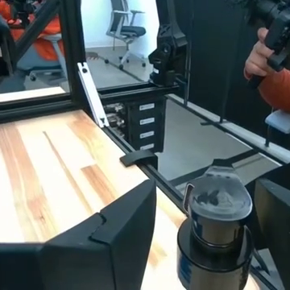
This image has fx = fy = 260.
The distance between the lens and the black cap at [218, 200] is 89 millimeters.
